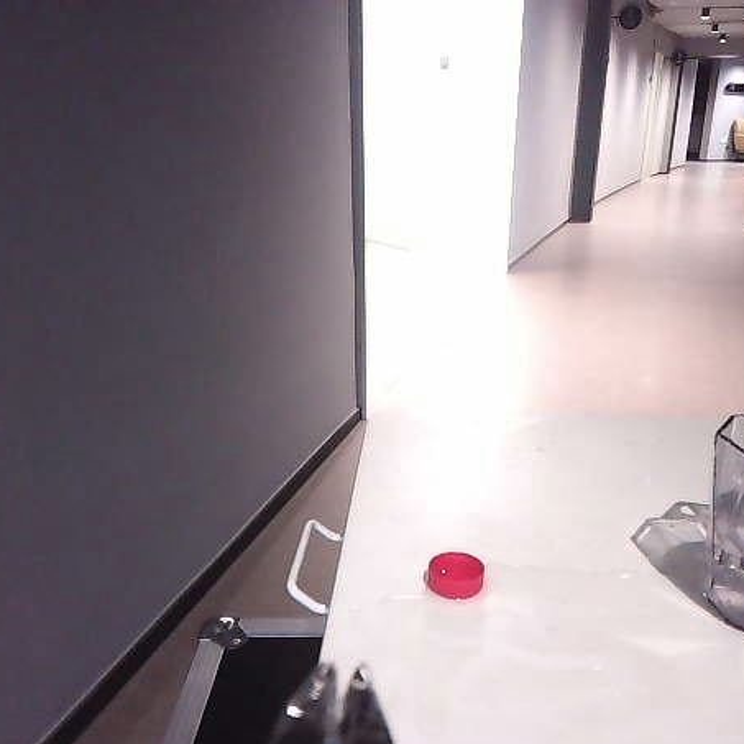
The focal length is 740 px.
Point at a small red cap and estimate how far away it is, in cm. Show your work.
Position in the image: (457, 574)
Edges: (427, 575), (483, 575)
Size in the image = 483 - 427 = 56 px
Real size ≈ 3.3 cm
Distance = focal length * real size / size in the image = 740 * 3.3 / 56 = 43.6 cm
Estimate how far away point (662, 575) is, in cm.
46.5
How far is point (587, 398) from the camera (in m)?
2.82
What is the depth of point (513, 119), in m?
4.17
